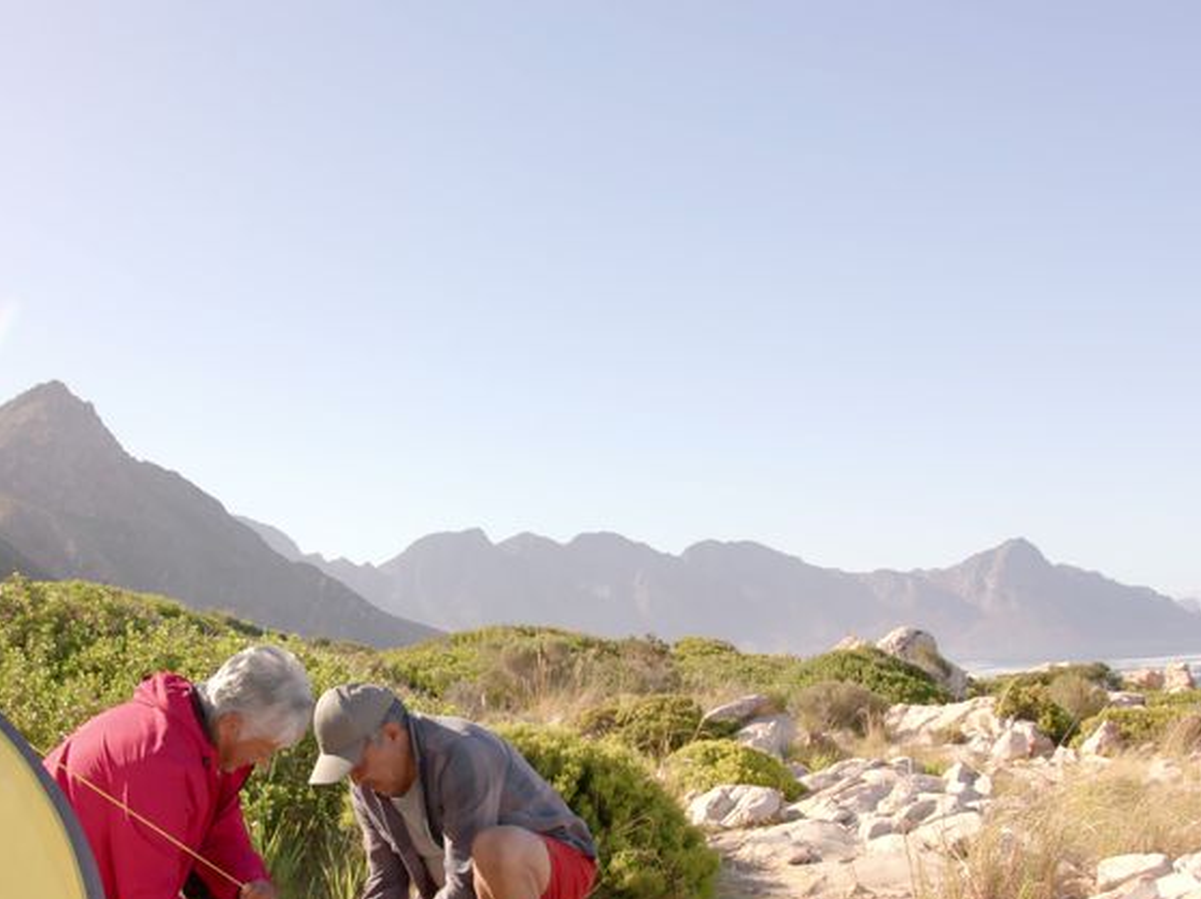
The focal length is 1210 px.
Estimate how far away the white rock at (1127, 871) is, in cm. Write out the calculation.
Opposite edges: (1094, 881), (1170, 859)
True size ≈ 41.4 cm
Size in the image = √((1170 − 1094)² + (881 − 859)²) = 79 px
Depth = focal length × true size ÷ size in the image = 1210 × 41.4 ÷ 79 = 634.1 cm
